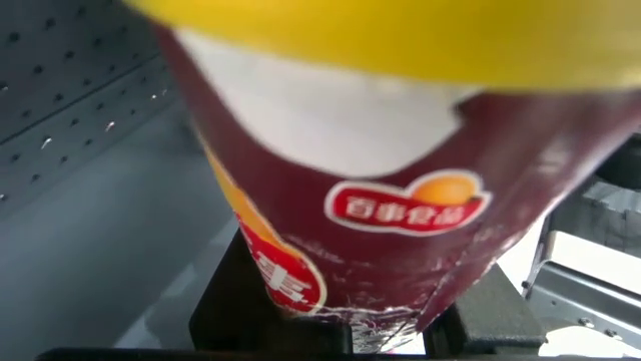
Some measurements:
Need depth of the surface at 586,332 from the camera. [inches]
=> 14.4 in
Quick sanity check: the surface at 1,240 more than 4 in out from the camera? Answer yes or no.
=> yes
Camera distance of the surface at 574,251? [inches]
=> 16.0 in
Can you tell how far the surface at 524,273 is from the camera? [inches]
=> 17.0 in
